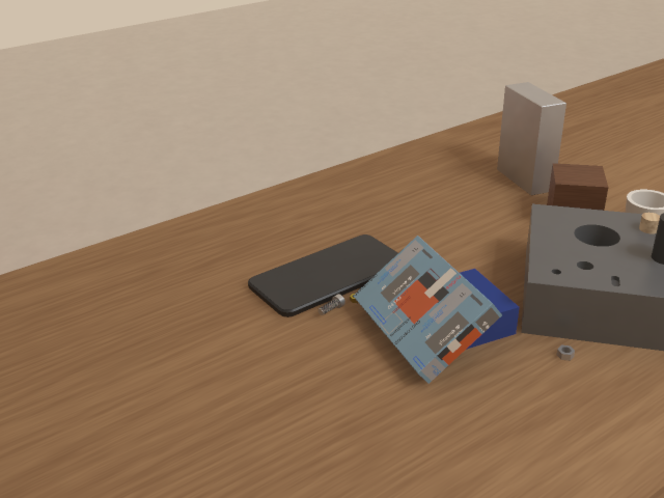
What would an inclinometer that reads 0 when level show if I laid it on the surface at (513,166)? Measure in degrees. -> 90
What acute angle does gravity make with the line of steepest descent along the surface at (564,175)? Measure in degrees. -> 90
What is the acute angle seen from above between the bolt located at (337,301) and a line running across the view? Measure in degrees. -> 45
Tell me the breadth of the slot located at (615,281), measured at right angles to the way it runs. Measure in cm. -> 0.7
